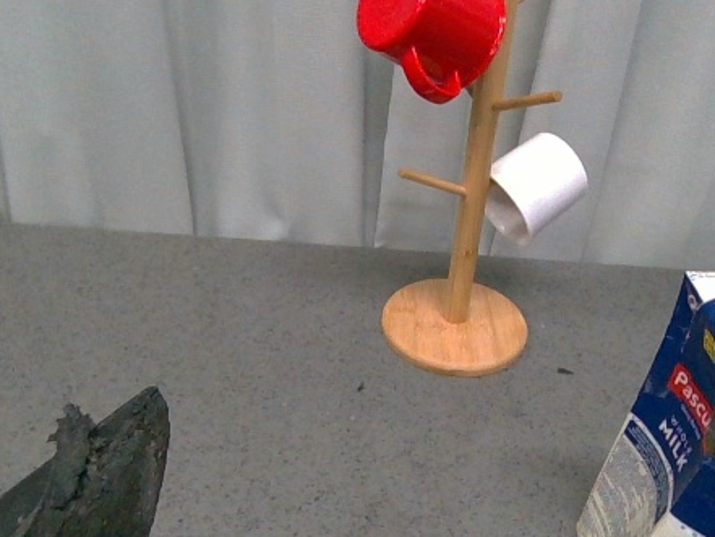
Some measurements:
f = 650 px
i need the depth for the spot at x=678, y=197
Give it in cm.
65.8
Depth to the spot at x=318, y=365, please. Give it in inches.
21.2
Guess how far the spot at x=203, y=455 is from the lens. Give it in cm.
45.3
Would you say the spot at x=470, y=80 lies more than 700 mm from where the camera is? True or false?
False.
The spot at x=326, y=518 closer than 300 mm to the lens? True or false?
False.
